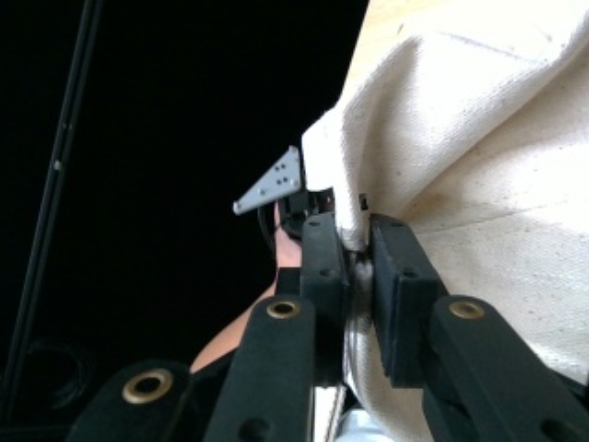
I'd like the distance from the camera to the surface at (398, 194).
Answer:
Close to 0.15 m.
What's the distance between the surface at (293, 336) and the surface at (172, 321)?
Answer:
Looks like 1.44 m.
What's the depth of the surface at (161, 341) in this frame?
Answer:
1.41 m.
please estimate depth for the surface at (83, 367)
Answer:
1.32 m or so.
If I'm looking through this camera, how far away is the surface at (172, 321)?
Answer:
It's roughly 1.41 m from the lens.
